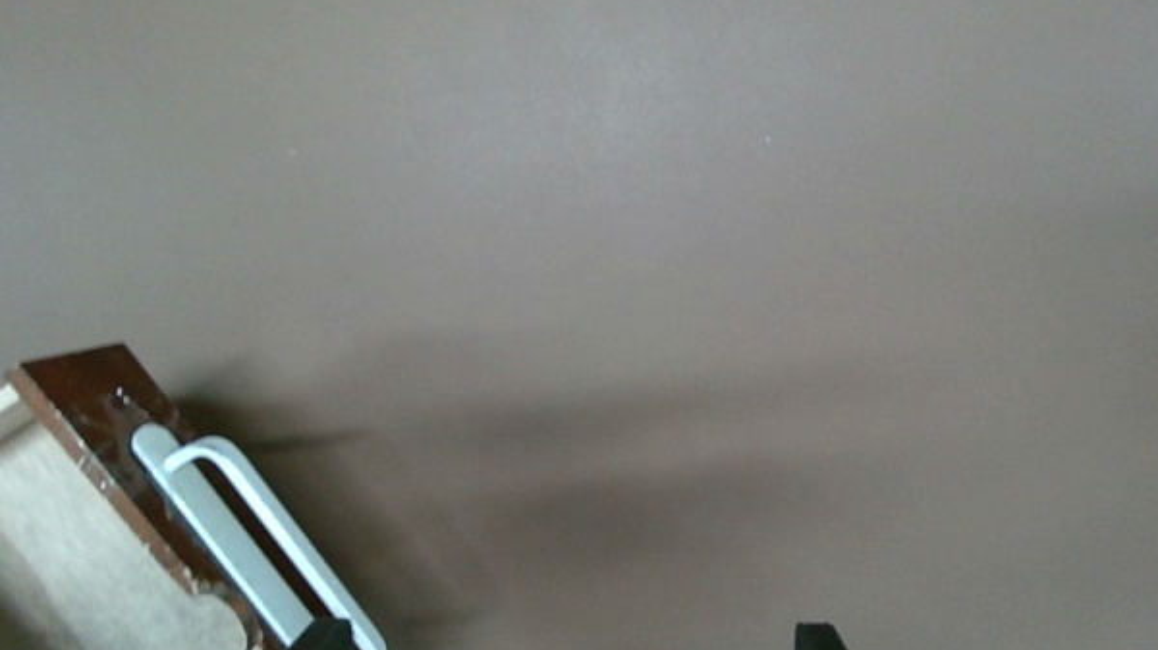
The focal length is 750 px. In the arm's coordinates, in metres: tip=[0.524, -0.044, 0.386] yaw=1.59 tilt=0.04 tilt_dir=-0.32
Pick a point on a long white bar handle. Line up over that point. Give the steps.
Long white bar handle: pixel (157, 448)
Where the gripper would land: (610, 322)
Gap right in the image ≈ -0.244 m
Gap up in the image ≈ -0.042 m
Image right, in the arm's axes = (cos(yaw), sin(yaw)) = (cos(1.59), sin(1.59)) = (-0.019, 1.000)
Image up, in the arm's axes = (-sin(yaw), cos(yaw)) = (-1.000, -0.019)
Move = gap right × image right + gap up × image up = -0.244 × (-0.019, 1.000) + (-0.042) × (-1.000, -0.019) = (0.047, -0.243) m
New position = tip + move = (0.524, -0.044) + (0.047, -0.243) = (0.571, -0.287) m
Length of the move = √(0.047² + (-0.243)²) = 0.248 m
Lined up already (within 0.02 m)? 0.248 ≥ 0.02, so no
